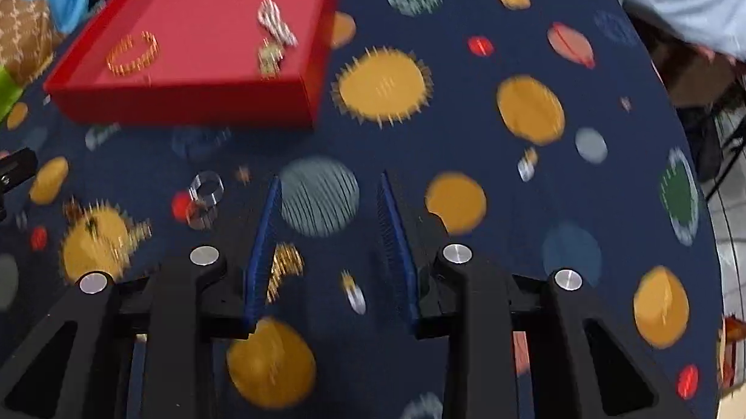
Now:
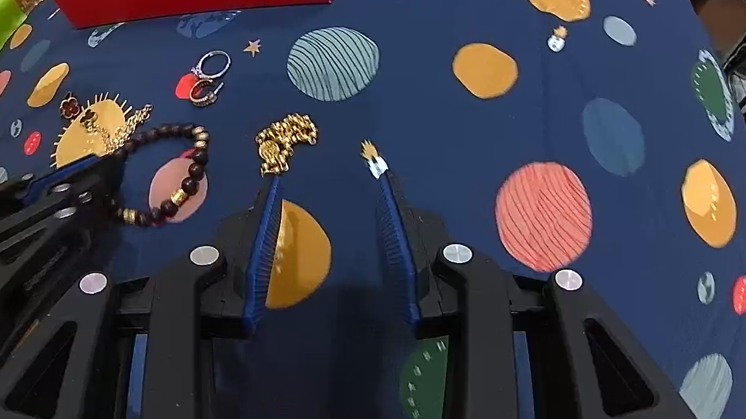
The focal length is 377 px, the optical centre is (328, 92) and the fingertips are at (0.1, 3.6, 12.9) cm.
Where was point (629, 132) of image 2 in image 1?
[587, 251]
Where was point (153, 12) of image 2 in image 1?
[146, 121]
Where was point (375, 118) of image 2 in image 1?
[354, 253]
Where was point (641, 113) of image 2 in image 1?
[602, 232]
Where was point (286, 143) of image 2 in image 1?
[276, 275]
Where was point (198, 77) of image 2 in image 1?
[193, 199]
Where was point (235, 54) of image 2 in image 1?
[226, 181]
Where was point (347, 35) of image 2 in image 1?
[330, 169]
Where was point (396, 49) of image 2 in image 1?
[375, 177]
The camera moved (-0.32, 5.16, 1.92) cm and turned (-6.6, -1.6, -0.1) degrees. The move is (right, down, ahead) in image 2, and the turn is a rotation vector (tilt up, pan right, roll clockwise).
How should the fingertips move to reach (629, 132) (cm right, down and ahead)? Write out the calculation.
Same point in image 1: (587, 251)
Lens distortion: too large to triangulate
Depth ≈ 14.5 cm
Right of the camera ≈ 15.3 cm
Down from the camera ≈ 2.0 cm
Offset = (right, down, depth) − fingertips = (15.3, 2.0, 14.5) − (0.1, 3.6, 12.9) = (15.2, -1.6, 1.6) cm
Between the fingers? no
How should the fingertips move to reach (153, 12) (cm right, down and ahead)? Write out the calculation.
Same point in image 1: (146, 121)
Lens distortion: too large to triangulate
Depth ≈ 25.5 cm
Right of the camera ≈ -13.1 cm
Down from the camera ≈ -6.0 cm
Offset = (right, down, depth) − fingertips = (-13.1, -6.0, 25.5) − (0.1, 3.6, 12.9) = (-13.2, -9.6, 12.6) cm
Between the fingers? no
